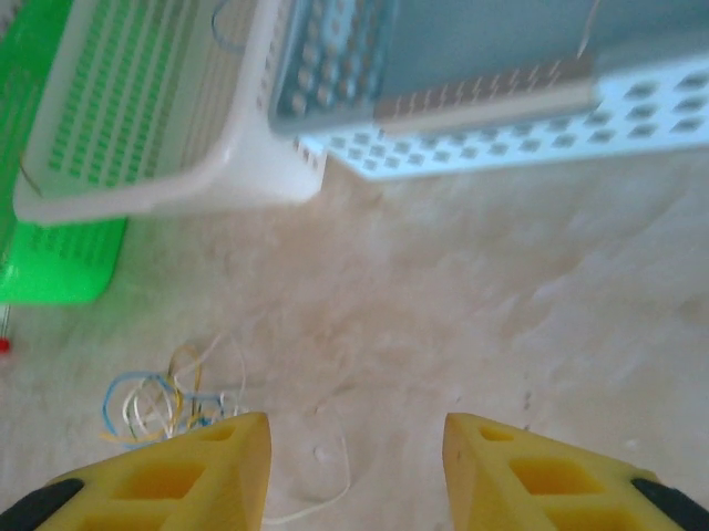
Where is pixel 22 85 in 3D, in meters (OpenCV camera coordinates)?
(-0.410, -0.228, 0.533)

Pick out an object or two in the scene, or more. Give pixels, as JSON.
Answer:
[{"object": "stray white strand", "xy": [330, 503]}]

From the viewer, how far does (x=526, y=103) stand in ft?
0.482

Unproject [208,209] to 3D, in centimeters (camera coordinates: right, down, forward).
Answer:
(-11.6, -4.8, 34.5)

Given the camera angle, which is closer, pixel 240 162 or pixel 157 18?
pixel 240 162

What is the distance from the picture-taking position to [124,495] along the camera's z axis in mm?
63

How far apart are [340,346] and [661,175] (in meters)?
0.181

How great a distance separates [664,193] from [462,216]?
9.0 cm

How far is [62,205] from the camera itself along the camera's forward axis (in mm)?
277

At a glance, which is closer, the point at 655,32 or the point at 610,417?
the point at 610,417

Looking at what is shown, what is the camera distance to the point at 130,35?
1.275 feet

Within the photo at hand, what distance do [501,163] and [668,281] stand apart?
0.093m

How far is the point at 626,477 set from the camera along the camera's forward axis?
2.52 inches

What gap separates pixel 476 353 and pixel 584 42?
0.532 feet

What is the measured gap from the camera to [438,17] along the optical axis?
27.4cm

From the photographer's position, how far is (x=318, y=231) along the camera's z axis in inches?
11.45

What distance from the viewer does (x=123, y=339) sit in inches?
15.31

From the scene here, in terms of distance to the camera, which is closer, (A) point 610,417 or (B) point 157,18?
(A) point 610,417
